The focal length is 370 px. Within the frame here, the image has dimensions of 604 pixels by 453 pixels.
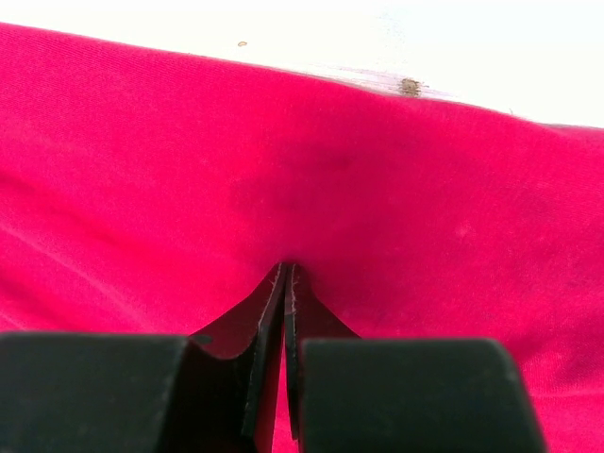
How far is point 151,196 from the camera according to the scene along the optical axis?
143 mm

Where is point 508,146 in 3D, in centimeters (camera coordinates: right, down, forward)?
(6.2, -2.6, 11.1)

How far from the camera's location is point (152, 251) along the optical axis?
0.151 meters

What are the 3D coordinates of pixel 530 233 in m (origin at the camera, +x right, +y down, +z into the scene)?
(0.075, 0.000, 0.120)

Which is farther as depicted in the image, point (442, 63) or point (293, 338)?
point (442, 63)

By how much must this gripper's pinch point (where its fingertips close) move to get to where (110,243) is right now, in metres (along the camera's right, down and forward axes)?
(-0.073, -0.012, 0.004)

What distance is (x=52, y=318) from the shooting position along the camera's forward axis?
171 mm

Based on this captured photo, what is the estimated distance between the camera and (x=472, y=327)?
135 millimetres

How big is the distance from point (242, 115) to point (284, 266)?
5.6 centimetres

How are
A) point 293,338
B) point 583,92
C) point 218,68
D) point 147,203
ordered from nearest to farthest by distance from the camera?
point 293,338, point 583,92, point 218,68, point 147,203

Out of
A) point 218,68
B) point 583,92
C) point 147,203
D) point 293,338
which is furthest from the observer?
point 147,203

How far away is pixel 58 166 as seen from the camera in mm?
146

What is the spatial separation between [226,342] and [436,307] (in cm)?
9.0

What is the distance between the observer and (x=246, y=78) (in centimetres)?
12.2

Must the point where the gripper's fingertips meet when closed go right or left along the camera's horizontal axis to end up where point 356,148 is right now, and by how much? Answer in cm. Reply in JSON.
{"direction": "right", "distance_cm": 2.4}

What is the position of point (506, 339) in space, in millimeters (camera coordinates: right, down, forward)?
(74, 39, 133)

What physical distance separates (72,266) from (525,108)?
0.180 metres

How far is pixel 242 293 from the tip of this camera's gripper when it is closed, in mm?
20

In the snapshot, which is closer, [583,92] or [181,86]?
[583,92]

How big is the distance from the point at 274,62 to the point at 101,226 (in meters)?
0.096

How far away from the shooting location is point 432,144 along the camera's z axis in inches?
4.59

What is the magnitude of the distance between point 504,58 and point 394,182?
4.7 cm

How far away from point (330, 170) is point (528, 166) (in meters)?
0.061

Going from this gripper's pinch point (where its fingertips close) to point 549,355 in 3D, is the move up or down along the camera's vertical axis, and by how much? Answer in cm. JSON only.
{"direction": "down", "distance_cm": 2.8}

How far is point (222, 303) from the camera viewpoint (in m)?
0.152

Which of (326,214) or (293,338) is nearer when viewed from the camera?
(293,338)

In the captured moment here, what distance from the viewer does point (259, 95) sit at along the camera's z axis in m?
0.123
